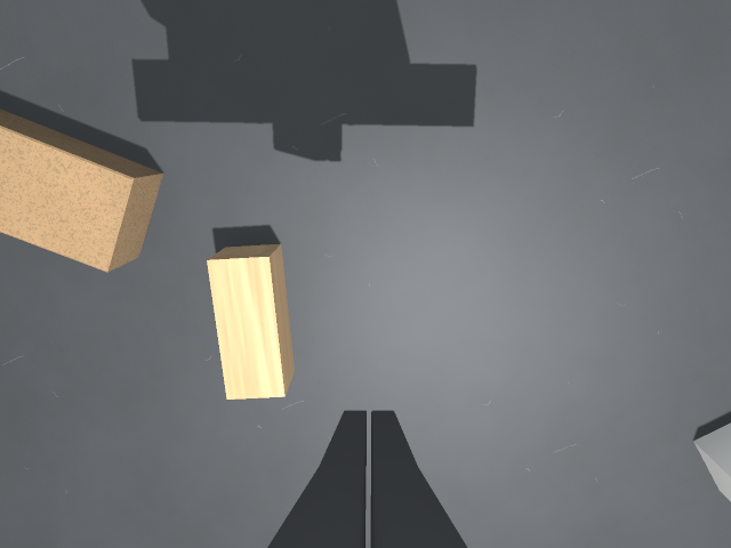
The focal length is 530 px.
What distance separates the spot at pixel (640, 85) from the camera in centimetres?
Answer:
Roughly 24.3cm
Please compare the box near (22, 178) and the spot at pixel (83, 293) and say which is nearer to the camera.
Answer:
The box near (22, 178)
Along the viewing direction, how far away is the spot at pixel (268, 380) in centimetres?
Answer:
Roughly 25.4cm
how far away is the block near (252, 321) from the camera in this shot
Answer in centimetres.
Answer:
Roughly 24.7cm
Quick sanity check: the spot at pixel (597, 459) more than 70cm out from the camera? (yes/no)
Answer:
No
